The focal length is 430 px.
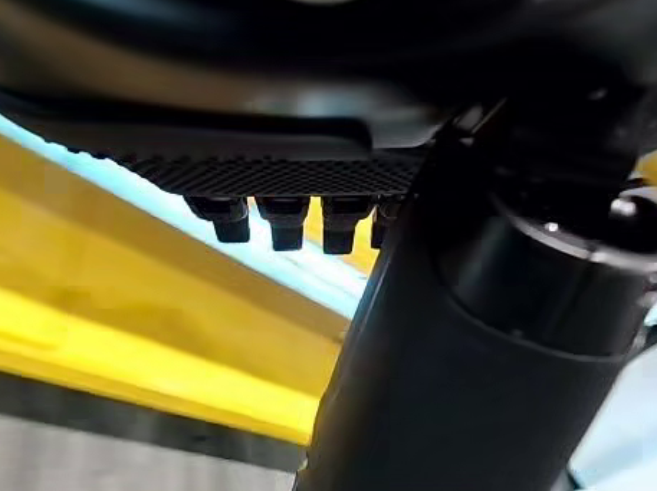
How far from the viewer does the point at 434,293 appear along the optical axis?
69 millimetres

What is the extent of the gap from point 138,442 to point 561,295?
95.5 cm

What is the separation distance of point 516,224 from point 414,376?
0.103 ft

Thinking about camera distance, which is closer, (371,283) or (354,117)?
(354,117)

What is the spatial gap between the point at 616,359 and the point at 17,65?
0.089m

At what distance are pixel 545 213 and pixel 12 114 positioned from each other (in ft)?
0.241

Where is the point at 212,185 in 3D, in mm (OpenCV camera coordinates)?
(-24, -12, 89)

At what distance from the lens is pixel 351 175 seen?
7.7cm

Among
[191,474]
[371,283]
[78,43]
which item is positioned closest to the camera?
[78,43]

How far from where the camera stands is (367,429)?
8.2cm

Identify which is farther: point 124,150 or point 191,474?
point 191,474

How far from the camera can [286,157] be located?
0.218ft

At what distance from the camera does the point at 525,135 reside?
59 millimetres

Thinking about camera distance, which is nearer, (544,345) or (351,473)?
(544,345)

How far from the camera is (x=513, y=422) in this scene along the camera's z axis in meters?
0.070

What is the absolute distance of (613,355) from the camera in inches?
2.52

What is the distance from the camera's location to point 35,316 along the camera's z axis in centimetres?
62.6

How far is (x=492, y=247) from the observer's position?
6.2cm

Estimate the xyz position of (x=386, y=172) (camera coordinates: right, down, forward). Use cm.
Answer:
(1.0, -1.2, 7.6)

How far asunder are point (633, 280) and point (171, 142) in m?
0.066

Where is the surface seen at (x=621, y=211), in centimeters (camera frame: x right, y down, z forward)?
(4.3, -0.5, 6.6)

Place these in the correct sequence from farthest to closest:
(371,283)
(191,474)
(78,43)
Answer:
(191,474)
(371,283)
(78,43)

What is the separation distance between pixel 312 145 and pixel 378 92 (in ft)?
0.042
